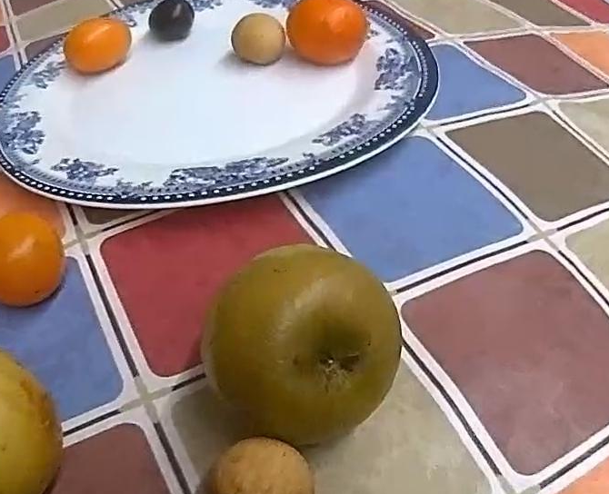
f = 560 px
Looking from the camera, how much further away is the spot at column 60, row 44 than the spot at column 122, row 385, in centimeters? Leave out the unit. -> 14.1
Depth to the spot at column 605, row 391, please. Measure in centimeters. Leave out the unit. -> 15.3
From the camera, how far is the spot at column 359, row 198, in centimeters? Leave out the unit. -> 21.0
